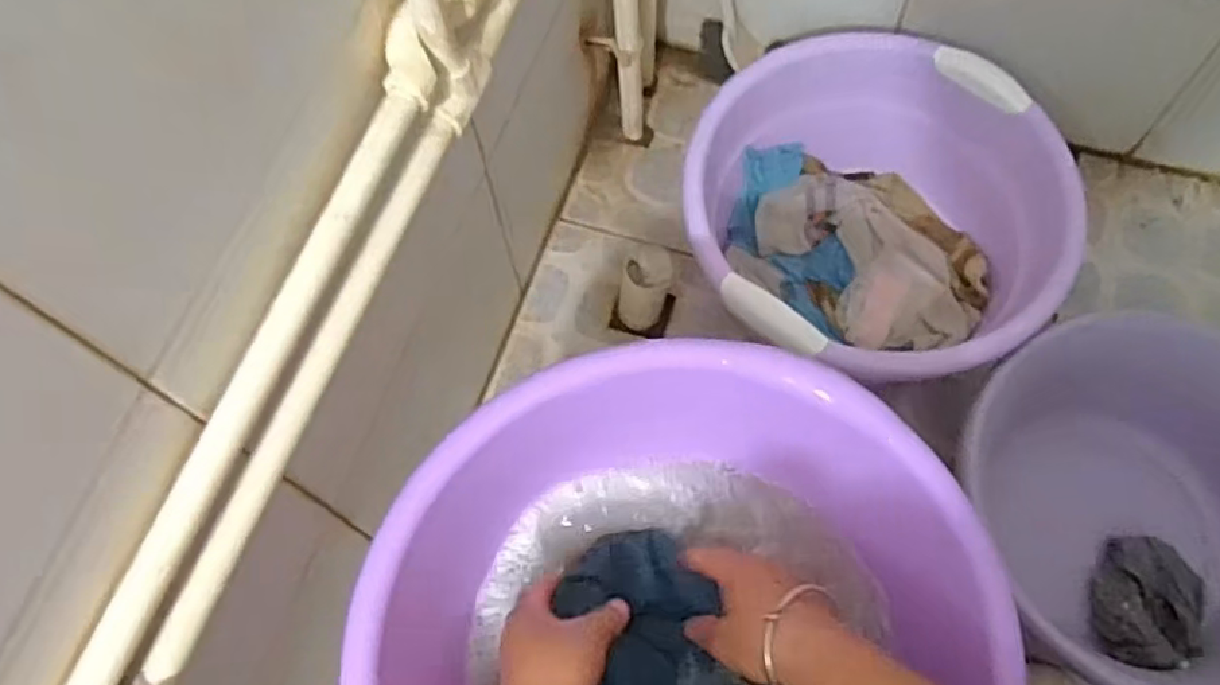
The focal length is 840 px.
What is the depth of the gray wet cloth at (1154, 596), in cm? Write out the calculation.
Edges: (1146, 535), (1146, 671)
Real size ≈ 13.3 cm
Size in the image = 671 − 535 = 136 px
Depth = focal length × real size ÷ size in the image = 840 × 13.3 ÷ 136 = 82.1 cm
